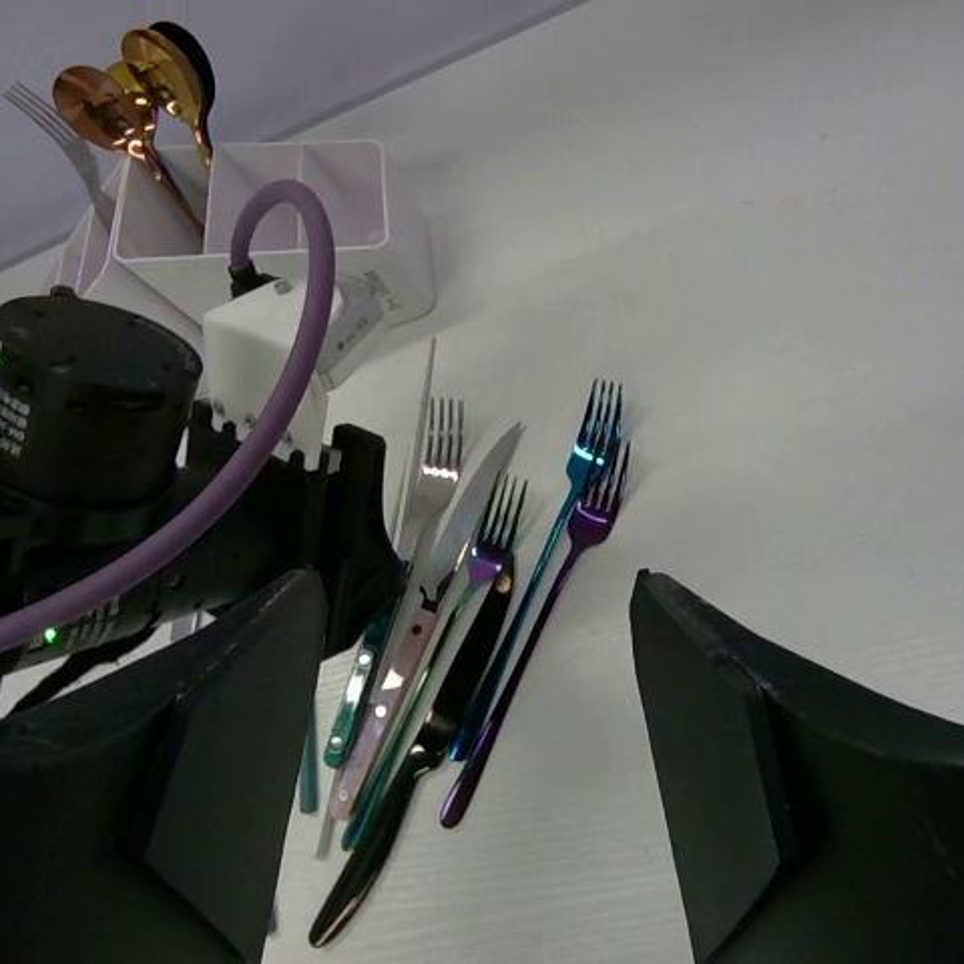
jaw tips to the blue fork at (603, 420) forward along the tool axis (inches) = 9
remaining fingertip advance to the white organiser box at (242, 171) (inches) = 16
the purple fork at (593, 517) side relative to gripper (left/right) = right
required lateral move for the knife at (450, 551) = left
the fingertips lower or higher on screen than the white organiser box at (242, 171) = lower
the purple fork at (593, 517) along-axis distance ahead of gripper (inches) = 7
